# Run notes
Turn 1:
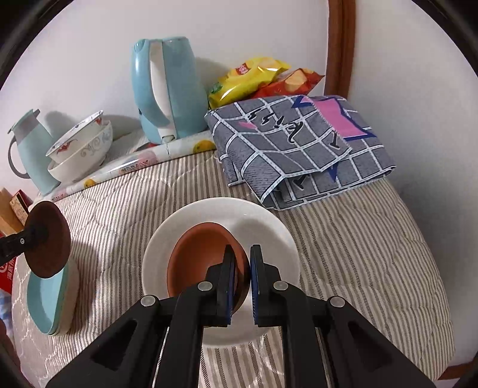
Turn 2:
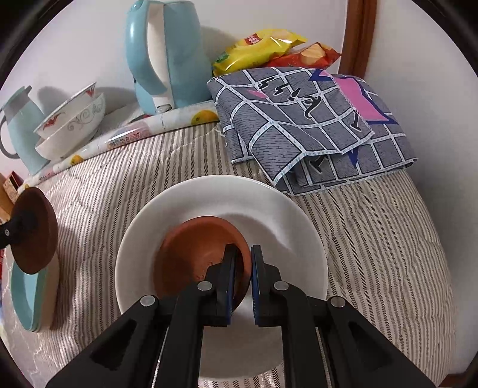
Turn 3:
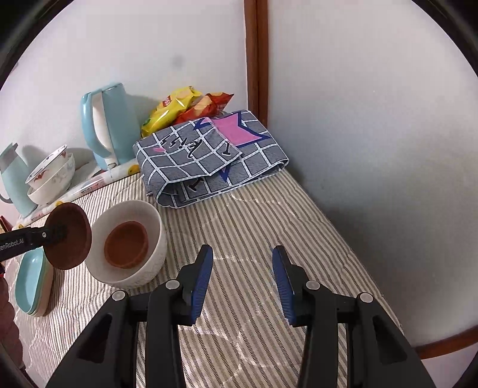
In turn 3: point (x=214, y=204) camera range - 297 millimeters
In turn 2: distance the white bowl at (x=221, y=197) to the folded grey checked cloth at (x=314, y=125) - 143 millimeters
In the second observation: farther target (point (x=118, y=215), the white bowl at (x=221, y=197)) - point (x=118, y=215)
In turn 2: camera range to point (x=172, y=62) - 192 millimeters
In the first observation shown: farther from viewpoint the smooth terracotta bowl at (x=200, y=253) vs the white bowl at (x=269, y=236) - the white bowl
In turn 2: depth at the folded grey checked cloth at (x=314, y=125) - 186 millimeters
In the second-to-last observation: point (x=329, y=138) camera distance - 185 millimeters
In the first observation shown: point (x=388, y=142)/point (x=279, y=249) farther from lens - point (x=388, y=142)
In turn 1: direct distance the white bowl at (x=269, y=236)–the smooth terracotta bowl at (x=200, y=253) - 60 millimeters
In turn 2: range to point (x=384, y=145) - 186 millimeters
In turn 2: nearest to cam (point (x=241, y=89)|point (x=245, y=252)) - point (x=245, y=252)
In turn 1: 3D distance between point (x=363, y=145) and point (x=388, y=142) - 184 millimeters
